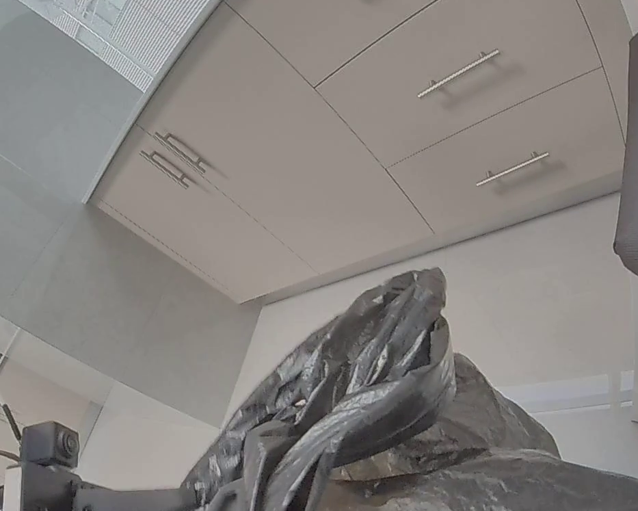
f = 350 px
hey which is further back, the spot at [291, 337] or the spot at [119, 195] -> The spot at [291, 337].
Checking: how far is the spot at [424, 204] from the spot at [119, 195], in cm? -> 83.7 centimetres.
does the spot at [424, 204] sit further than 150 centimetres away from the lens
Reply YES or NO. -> NO.
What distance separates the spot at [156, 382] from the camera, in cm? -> 98.6 centimetres.
